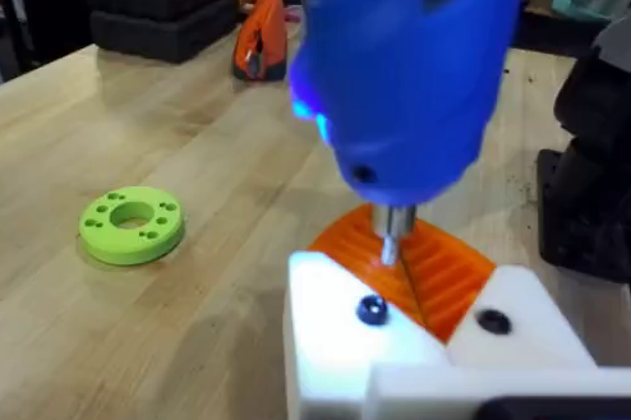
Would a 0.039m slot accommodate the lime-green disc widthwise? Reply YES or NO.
NO
